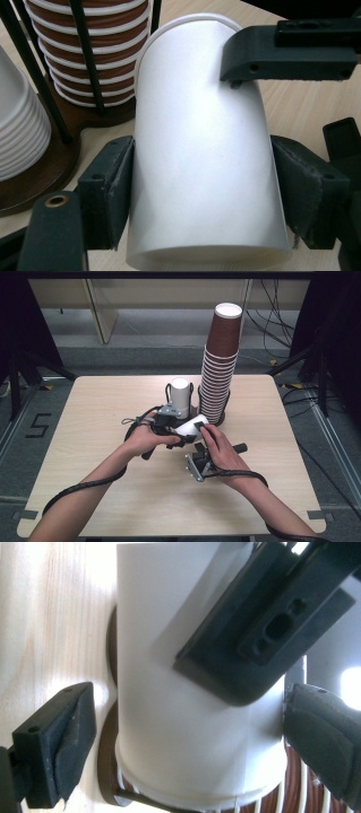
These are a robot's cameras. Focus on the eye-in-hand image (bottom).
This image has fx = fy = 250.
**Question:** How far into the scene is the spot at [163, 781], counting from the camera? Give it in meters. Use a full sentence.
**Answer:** The spot at [163, 781] lies at roughly 0.07 meters from the camera.

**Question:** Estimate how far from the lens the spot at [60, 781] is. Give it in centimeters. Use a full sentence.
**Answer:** The estimated depth of the spot at [60, 781] from the camera is 6 centimeters.

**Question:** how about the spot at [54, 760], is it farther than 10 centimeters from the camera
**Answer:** No.

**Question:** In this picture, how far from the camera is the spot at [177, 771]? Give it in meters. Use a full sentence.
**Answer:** The camera is separated from the spot at [177, 771] by 0.07 meters.

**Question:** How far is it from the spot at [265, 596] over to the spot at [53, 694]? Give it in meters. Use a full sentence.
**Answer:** The vector from the spot at [265, 596] to the spot at [53, 694] has a length of 0.15 meters.

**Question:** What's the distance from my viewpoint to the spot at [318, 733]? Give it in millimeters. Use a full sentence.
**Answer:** Looking through the camera, the spot at [318, 733] is about 68 millimeters away.

